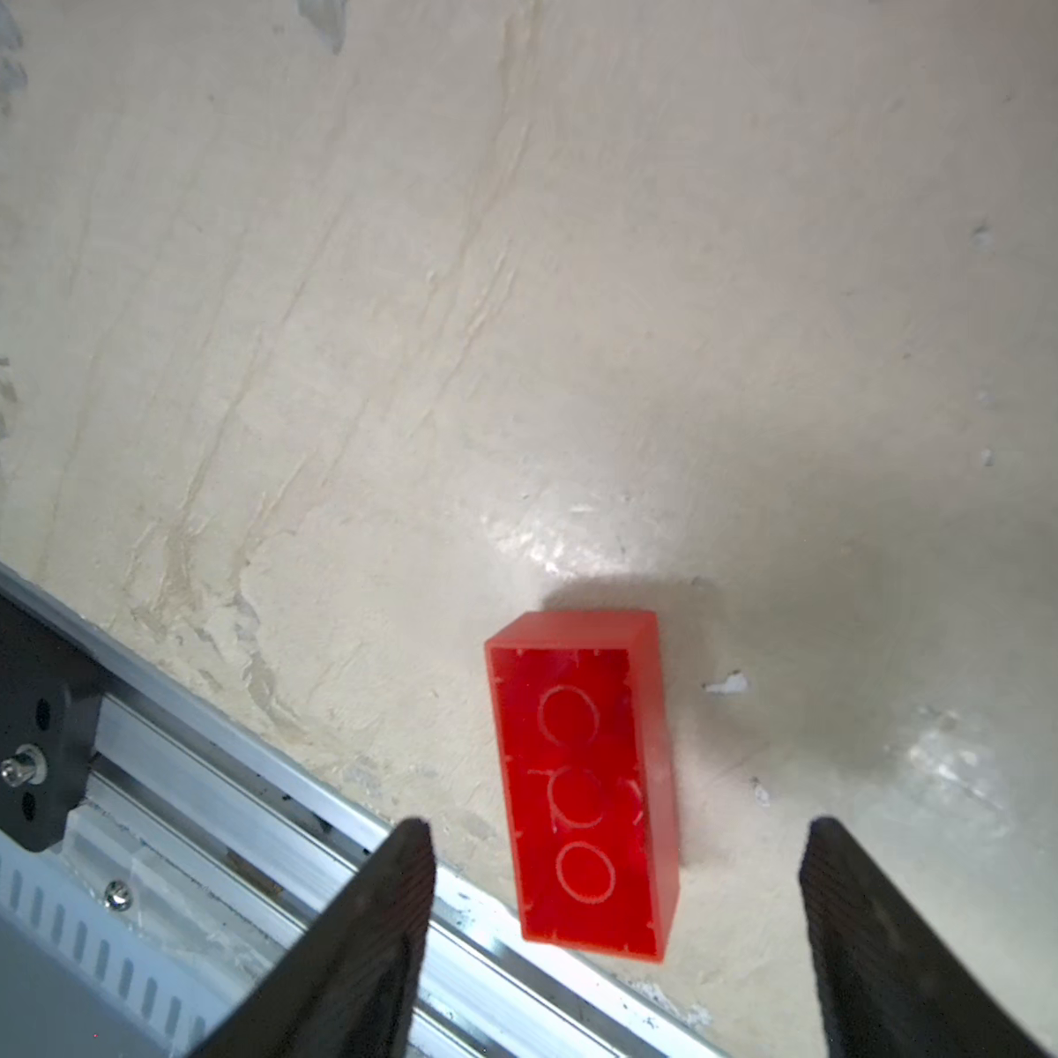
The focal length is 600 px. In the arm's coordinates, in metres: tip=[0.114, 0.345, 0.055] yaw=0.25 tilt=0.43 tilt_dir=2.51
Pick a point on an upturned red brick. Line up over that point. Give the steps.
Upturned red brick: at (584, 734)
Spot straight below the gripper: (658, 777)
Gap right in the image ≈ -0.015 m
Gap up in the image ≈ 0.008 m
Image right, in the arm's axes = (cos(yaw), sin(yaw)) = (cos(0.25), sin(0.25)) = (0.969, 0.247)
Image up, in the arm's axes = (-sin(yaw), cos(yaw)) = (-0.247, 0.969)
Move = gap right × image right + gap up × image up = -0.015 × (0.969, 0.247) + 0.008 × (-0.247, 0.969) = (-0.017, 0.004) m
Goal = tip + move = (0.114, 0.345) + (-0.017, 0.004) = (0.097, 0.349) m
Distance to move = √((-0.017)² + 0.004²) = 0.017 m
Lined up before moving (within 0.02 m)? 0.017 < 0.02, so yes
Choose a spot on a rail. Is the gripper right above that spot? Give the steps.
Rail: at (219, 777)
Spot straight below the gripper: (658, 777)
Gap right in the image ≈ -0.143 m
Gap up in the image ≈ -0.034 m
Image right, in the arm's axes = (cos(yaw), sin(yaw)) = (cos(0.25), sin(0.25)) = (0.969, 0.247)
Image up, in the arm's axes = (-sin(yaw), cos(yaw)) = (-0.247, 0.969)
Move = gap right × image right + gap up × image up = -0.143 × (0.969, 0.247) + (-0.034) × (-0.247, 0.969) = (-0.130, -0.068) m
Goal = tip + move = (0.114, 0.345) + (-0.130, -0.068) = (-0.016, 0.277) m
Distance to move = √((-0.130)² + (-0.068)²) = 0.147 m
Lined up (within 0.02 m)? 0.147 ≥ 0.02, so no
